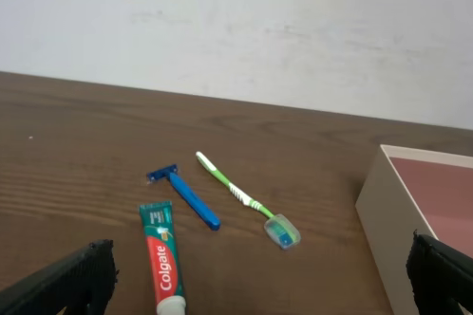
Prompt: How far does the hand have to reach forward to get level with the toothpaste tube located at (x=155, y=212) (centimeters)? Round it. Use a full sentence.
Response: The axial distance from the jaws to the toothpaste tube located at (x=155, y=212) is 18 cm.

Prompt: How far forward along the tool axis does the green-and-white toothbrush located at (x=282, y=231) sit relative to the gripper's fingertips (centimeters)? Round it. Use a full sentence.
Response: The forward offset of the green-and-white toothbrush located at (x=282, y=231) from the gripper's fingertips along the approach axis is 18 cm.

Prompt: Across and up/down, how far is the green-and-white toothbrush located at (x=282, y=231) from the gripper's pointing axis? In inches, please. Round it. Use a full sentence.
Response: The in-plane displacement from the gripper axis to the green-and-white toothbrush located at (x=282, y=231) amounts to 1 in to the right and 6 in down.

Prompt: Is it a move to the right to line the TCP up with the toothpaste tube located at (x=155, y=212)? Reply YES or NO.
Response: NO

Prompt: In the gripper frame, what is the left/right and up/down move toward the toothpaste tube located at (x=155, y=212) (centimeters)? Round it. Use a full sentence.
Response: To center the toothpaste tube located at (x=155, y=212) on the tool axis, the gripper moves 10 cm to the left and 13 cm down.

